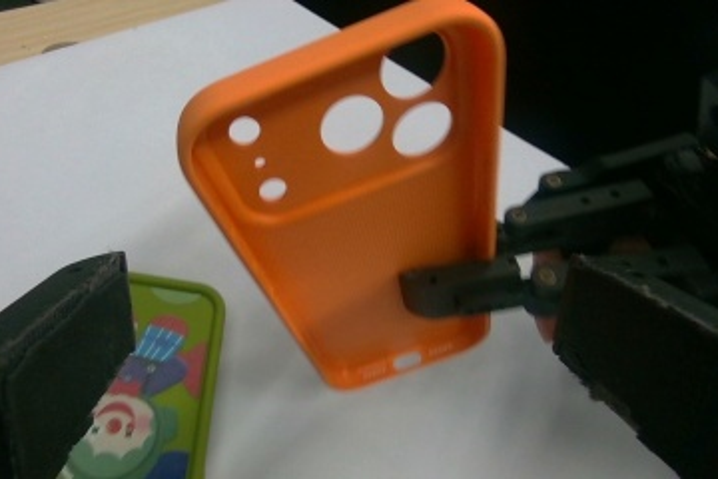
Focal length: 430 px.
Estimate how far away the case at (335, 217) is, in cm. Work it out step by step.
Physical size ≈ 7.8 cm
Endpoints: (240, 257), (498, 150)
Size in pixels = √((498 − 240)² + (257 − 150)²) = 279 px
Depth = focal length × physical size / size in pixels = 430 × 7.8 / 279 = 12.0 cm
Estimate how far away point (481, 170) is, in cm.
12.5
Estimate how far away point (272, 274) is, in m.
0.140
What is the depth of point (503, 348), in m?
0.273
